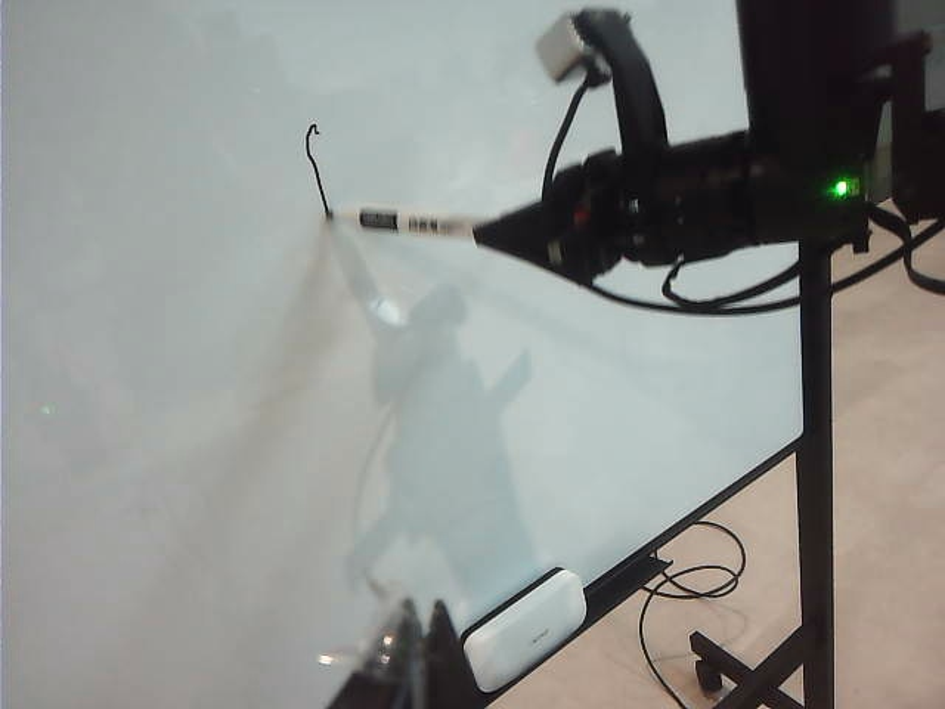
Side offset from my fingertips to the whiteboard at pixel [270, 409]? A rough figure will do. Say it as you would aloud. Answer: left fourteen centimetres
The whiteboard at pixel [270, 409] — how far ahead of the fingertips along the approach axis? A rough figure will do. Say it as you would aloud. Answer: thirty-three centimetres
